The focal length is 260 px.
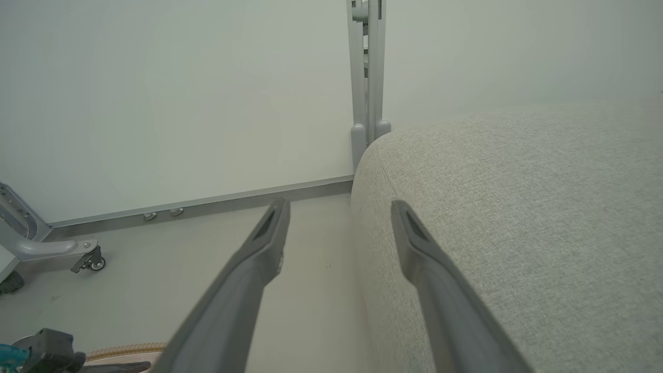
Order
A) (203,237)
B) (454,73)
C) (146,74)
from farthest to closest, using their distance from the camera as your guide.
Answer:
(203,237) → (454,73) → (146,74)

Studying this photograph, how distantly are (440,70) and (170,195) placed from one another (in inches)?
29.93

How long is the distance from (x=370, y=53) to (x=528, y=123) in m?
0.36

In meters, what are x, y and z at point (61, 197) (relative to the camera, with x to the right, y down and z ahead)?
(-0.717, 0.029, 0.641)

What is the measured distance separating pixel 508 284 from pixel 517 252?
0.03 meters

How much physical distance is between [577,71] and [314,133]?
0.69 metres

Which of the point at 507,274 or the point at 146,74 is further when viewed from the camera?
the point at 146,74

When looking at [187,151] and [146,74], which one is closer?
[146,74]

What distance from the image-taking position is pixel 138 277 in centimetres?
60.3

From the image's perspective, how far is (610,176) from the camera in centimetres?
21.5

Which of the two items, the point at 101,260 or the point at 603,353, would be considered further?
the point at 101,260

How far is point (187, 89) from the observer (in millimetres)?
539

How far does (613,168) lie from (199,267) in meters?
0.73

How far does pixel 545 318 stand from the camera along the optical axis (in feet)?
0.48

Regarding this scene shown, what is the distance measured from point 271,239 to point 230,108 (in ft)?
1.84

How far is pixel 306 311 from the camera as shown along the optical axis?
0.50 metres

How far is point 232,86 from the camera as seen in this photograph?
54.8cm

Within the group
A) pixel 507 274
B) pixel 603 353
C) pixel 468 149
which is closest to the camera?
pixel 603 353

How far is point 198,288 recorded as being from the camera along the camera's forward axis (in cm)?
56.4

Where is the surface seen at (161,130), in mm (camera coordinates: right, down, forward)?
(-395, -128, 582)

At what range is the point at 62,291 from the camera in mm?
589

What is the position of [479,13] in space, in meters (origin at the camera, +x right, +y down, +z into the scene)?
(0.313, -0.364, 0.522)

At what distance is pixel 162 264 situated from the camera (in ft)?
2.06
